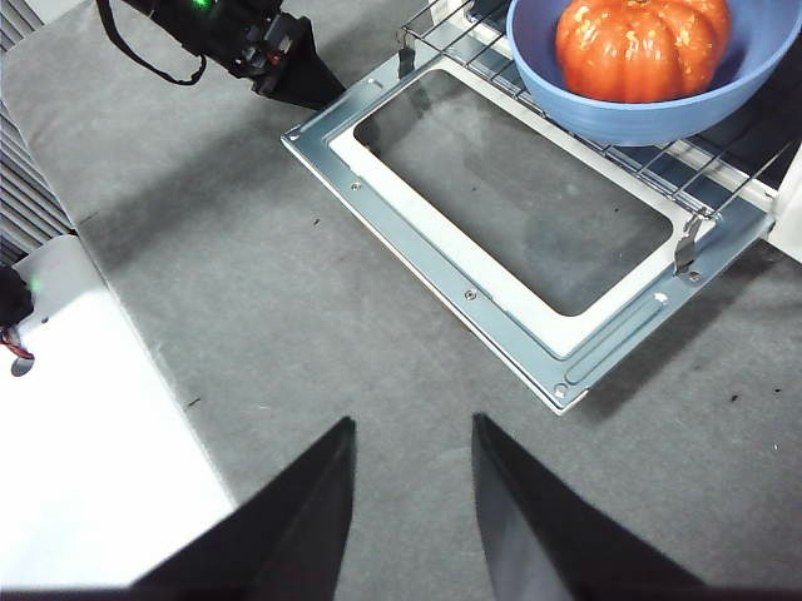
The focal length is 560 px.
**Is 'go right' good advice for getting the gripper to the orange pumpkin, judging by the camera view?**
Yes

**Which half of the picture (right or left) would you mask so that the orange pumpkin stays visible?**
Left

